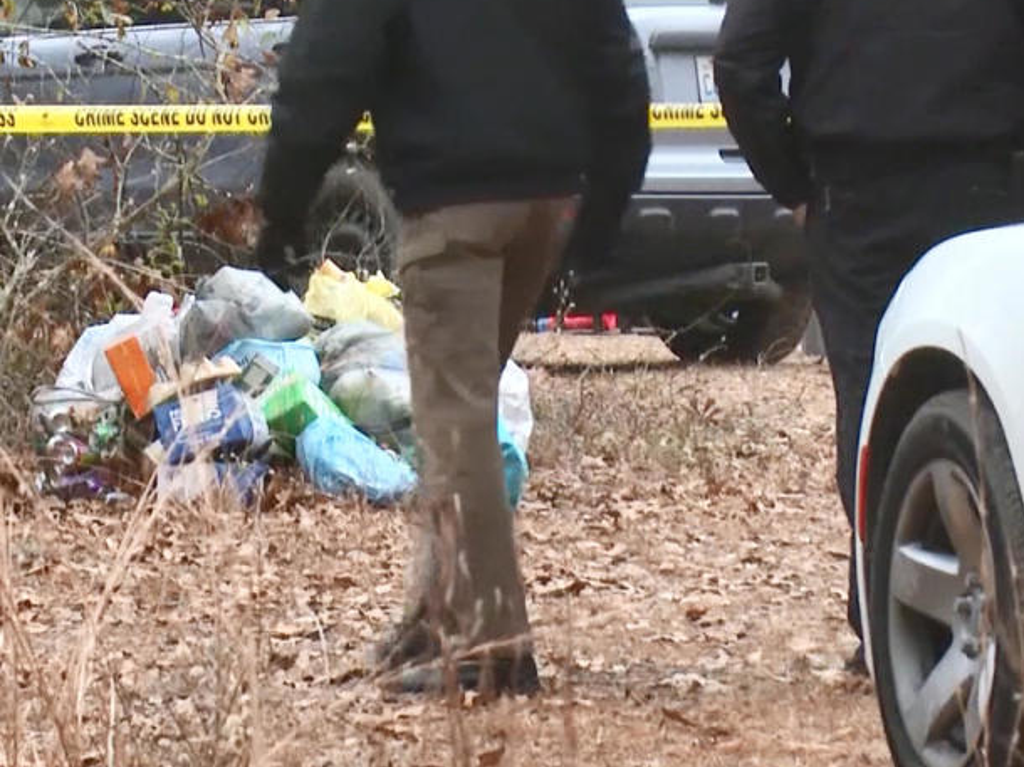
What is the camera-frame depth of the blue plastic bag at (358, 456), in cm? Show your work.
Edges: (300, 431), (401, 500)
True span across the view ≈ 34.8 cm
Span in pixels = √((401 - 300)² + (500 - 431)²) = 122 px
Focal length ≈ 6330 px
Depth = focal length × true span / span in pixels = 6330 × 34.8 / 122 = 1805.6 cm
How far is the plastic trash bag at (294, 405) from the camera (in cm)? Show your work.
Edges: (269, 430), (337, 405)
True span across the view ≈ 20.7 cm
Span in pixels = √((337 - 269)² + (430 - 405)²) = 72 px
Depth = focal length × true span / span in pixels = 6330 × 20.7 / 72 = 1819.9 cm
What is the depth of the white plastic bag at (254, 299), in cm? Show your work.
Edges: (197, 300), (301, 301)
True span across the view ≈ 31.2 cm
Span in pixels = √((301 - 197)² + (301 - 300)²) = 104 px
Depth = focal length × true span / span in pixels = 6330 × 31.2 / 104 = 1899.0 cm
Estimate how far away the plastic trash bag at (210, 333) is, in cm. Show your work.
Edges: (178, 332), (243, 333)
True span across the view ≈ 19.3 cm
Span in pixels = √((243 - 178)² + (333 - 332)²) = 65 px
Depth = focal length × true span / span in pixels = 6330 × 19.3 / 65 = 1879.5 cm
